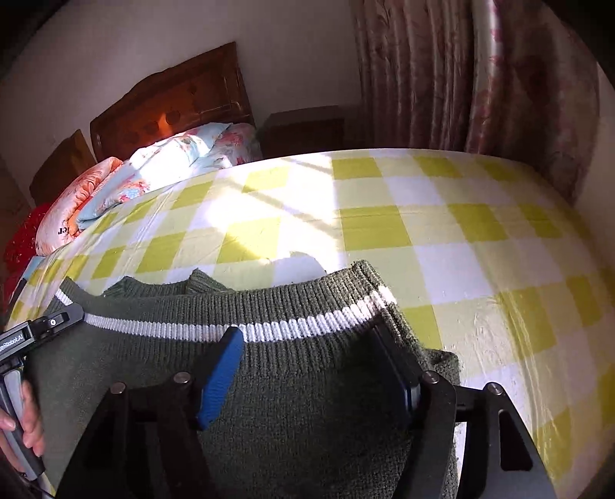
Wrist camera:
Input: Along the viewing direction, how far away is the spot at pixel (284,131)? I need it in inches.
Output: Seen from the camera, the spot at pixel (284,131) lies at a depth of 46.0 inches.
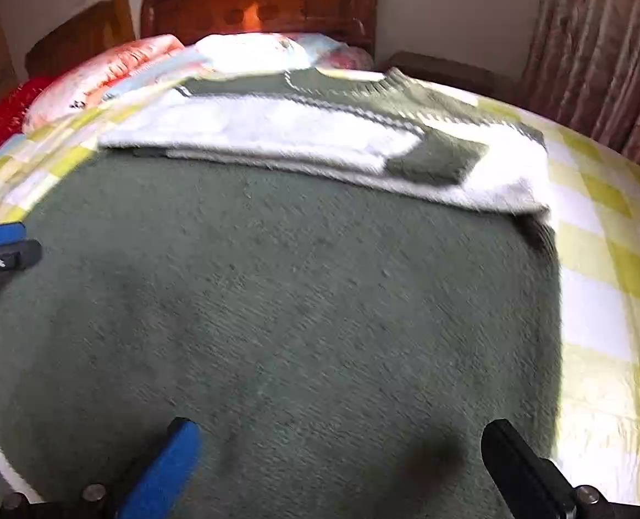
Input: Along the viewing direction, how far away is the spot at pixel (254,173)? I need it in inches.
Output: Seen from the camera, the spot at pixel (254,173) lies at a depth of 9.0 inches.
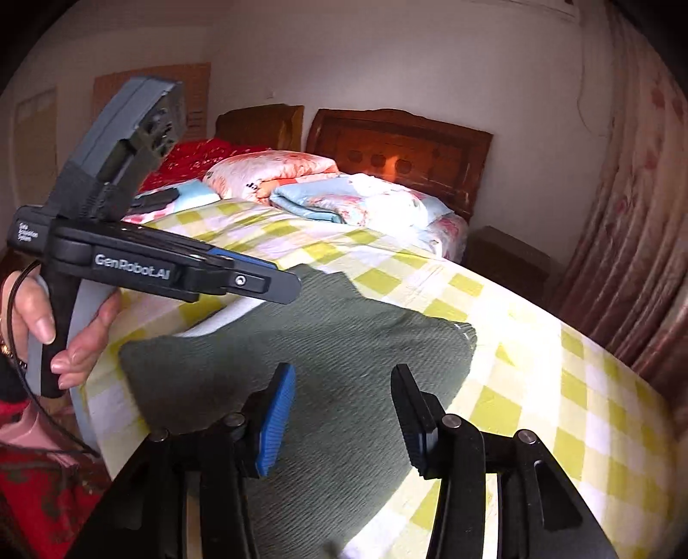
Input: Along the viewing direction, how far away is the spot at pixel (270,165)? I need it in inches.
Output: Seen from the camera, the spot at pixel (270,165) lies at a depth of 45.6 inches.
